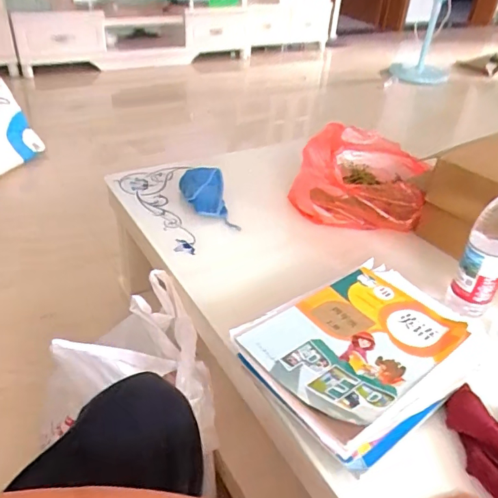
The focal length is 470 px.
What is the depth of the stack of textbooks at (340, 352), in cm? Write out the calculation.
Edge pixels: (232, 329), (370, 467)
Physical span: about 25.4 cm
Span in the image = sqrt((370 - 232)^2 + (467 - 329)^2) = 195 px
Depth = focal length * physical span / span in the image = 470 * 25.4 / 195 = 61.2 cm
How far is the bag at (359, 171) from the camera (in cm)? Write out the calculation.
Edge pixels: (300, 168), (424, 198)
Physical span: about 25.5 cm
Span in the image = sqrt((424 - 300)^2 + (198 - 168)^2) = 128 px
Depth = focal length * physical span / span in the image = 470 * 25.5 / 128 = 93.6 cm
